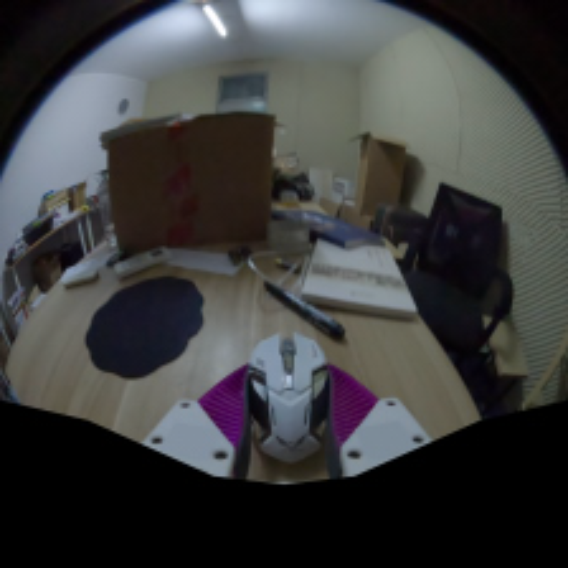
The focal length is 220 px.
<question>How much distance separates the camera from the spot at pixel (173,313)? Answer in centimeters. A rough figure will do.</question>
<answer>I'd say 28 centimeters.</answer>
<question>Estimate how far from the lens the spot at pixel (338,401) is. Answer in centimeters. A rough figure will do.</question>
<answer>I'd estimate 10 centimeters.</answer>
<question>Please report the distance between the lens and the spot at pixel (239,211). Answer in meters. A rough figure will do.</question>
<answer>The spot at pixel (239,211) sits about 0.49 meters away.</answer>
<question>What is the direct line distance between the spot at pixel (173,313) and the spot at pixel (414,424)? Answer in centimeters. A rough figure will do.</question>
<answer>They're about 30 centimeters apart.</answer>
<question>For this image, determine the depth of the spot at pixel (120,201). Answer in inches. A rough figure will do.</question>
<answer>Estimated at 16 inches.</answer>
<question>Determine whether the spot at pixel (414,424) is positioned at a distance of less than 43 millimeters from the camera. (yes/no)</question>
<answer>No</answer>
